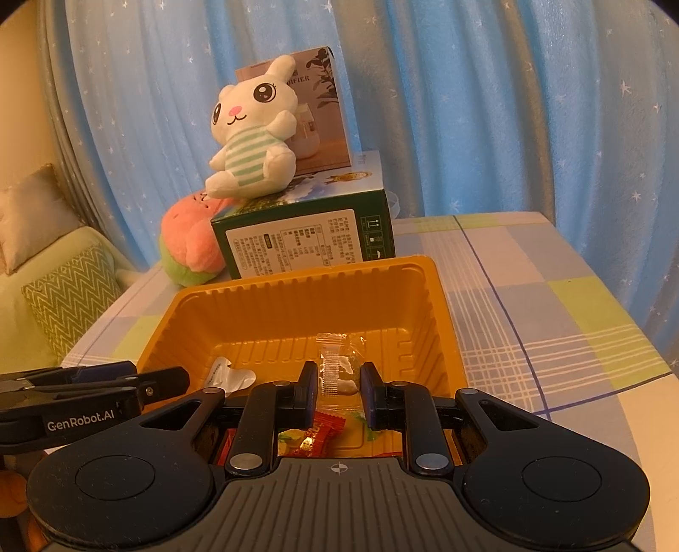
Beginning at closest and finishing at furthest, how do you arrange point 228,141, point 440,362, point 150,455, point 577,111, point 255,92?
point 150,455 → point 440,362 → point 255,92 → point 228,141 → point 577,111

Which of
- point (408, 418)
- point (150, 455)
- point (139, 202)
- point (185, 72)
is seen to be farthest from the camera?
point (139, 202)

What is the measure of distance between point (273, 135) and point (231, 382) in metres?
0.266

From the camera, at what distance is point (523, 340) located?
26.8 cm

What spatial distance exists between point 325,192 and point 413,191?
28.4 centimetres

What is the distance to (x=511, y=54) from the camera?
0.346 metres

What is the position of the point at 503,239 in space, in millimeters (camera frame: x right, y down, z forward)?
(249, -82, 430)

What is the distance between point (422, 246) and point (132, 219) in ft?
3.844

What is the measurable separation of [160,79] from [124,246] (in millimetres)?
818

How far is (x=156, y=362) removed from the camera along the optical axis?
259 millimetres

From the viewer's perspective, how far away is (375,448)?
0.710 feet

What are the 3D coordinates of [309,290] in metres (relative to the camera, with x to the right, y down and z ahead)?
(-0.029, -0.003, 0.299)

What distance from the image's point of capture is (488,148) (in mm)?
530

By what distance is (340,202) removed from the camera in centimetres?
31.6

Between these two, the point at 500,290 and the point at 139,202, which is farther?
the point at 139,202

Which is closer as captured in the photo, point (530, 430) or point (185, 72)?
point (530, 430)

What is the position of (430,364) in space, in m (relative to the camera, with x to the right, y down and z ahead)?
(0.067, 0.052, 0.222)

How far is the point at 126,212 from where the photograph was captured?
1056 millimetres

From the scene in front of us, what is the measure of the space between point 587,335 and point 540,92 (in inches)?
15.00

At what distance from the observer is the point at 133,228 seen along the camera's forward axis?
1.102 metres

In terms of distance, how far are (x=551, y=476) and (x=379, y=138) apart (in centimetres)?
55.7

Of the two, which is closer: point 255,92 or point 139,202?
point 255,92

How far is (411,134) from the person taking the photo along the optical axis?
0.502 m
